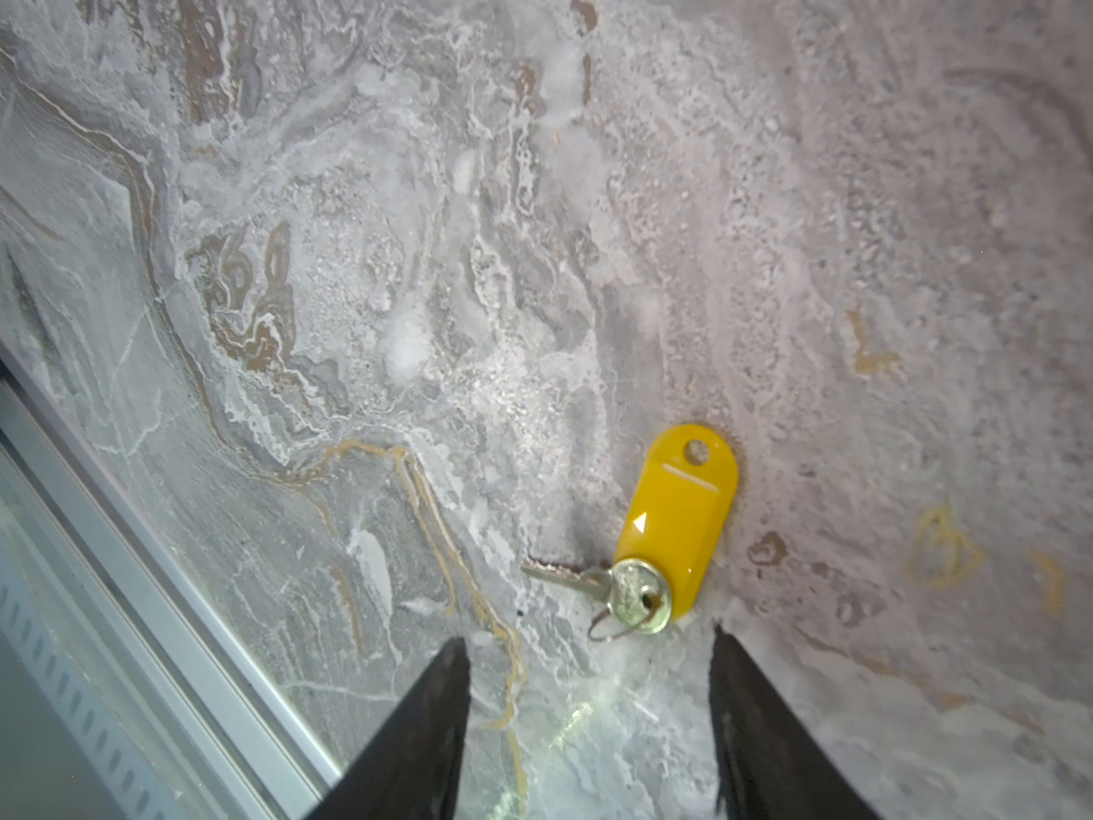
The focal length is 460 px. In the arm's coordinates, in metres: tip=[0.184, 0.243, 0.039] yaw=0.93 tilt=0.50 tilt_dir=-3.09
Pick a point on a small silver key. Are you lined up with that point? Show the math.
Small silver key: pixel (627, 593)
Going straight down, the gripper lands at: (611, 607)
Error right in the picture ≈ 0.004 m
Error up in the picture ≈ 0.004 m
Picture right, in the arm's axes = (cos(yaw), sin(yaw)) = (cos(0.93), sin(0.93)) = (0.598, 0.802)
Picture up, in the arm's axes = (-sin(yaw), cos(yaw)) = (-0.802, 0.598)
Move = error right × picture right + error up × picture up = 0.004 × (0.598, 0.802) + 0.004 × (-0.802, 0.598) = (-0.001, 0.006) m
Goal = tip + move = (0.184, 0.243) + (-0.001, 0.006) = (0.183, 0.249) m
Length of the move = √((-0.001)² + 0.006²) = 0.006 m
Lined up (within 0.02 m)? 0.006 < 0.02, so yes
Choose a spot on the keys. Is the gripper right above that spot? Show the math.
Keys: pixel (673, 525)
Going straight down, the gripper lands at: (611, 607)
Error right in the picture ≈ 0.015 m
Error up in the picture ≈ 0.021 m
Picture right, in the arm's axes = (cos(yaw), sin(yaw)) = (cos(0.93), sin(0.93)) = (0.598, 0.802)
Picture up, in the arm's axes = (-sin(yaw), cos(yaw)) = (-0.802, 0.598)
Move = error right × picture right + error up × picture up = 0.015 × (0.598, 0.802) + 0.021 × (-0.802, 0.598) = (-0.008, 0.025) m
Goal = tip + move = (0.184, 0.243) + (-0.008, 0.025) = (0.176, 0.268) m
Length of the move = √((-0.008)² + 0.025²) = 0.026 m
Lined up (within 0.02 m)? 0.026 ≥ 0.02, so no
